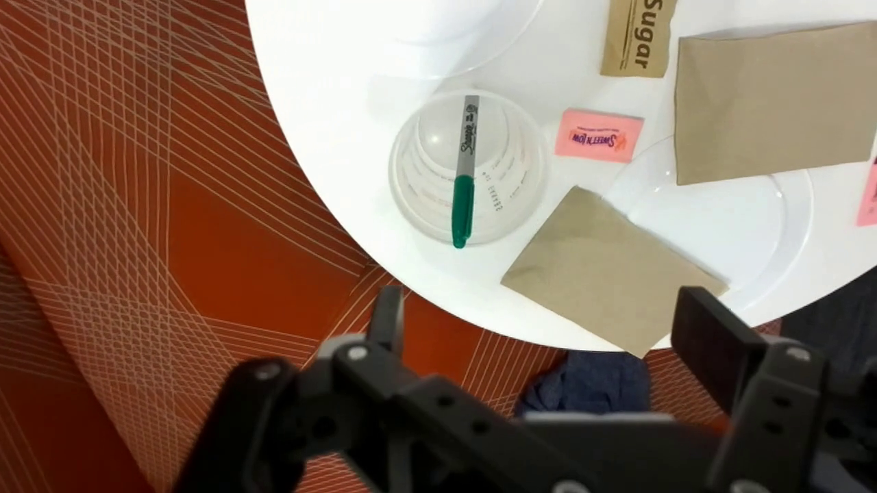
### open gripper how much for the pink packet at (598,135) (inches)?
1.4

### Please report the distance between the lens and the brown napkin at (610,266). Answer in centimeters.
43.4

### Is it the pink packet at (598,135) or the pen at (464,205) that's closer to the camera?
pen

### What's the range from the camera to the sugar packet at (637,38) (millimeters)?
357

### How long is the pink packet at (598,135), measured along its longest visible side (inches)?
2.4

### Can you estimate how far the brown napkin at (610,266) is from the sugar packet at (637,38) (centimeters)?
18.2

